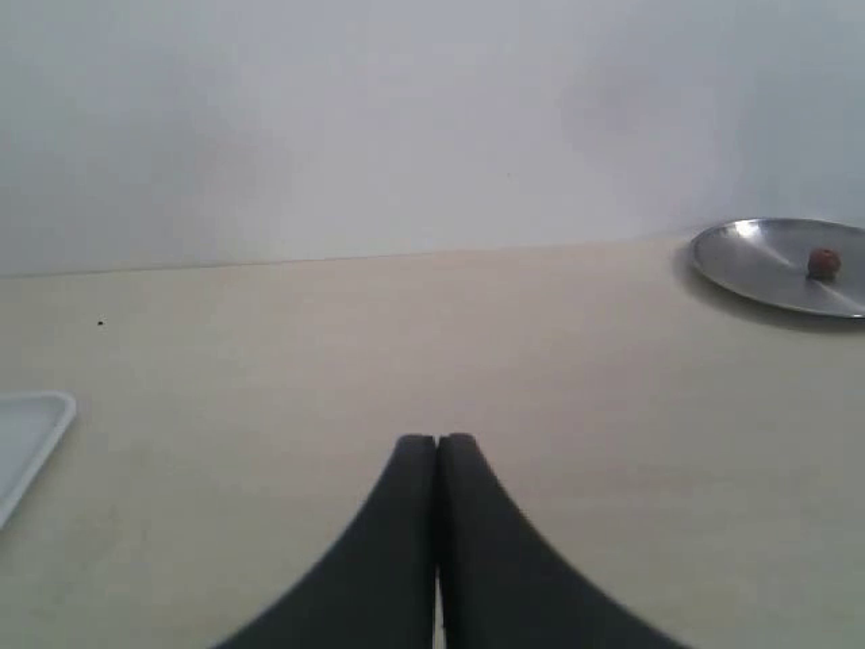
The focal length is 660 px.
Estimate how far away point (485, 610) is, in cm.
6.7
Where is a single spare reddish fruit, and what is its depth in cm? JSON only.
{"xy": [823, 264], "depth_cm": 57.0}
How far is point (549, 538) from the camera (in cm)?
35.3
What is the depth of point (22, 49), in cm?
57.5
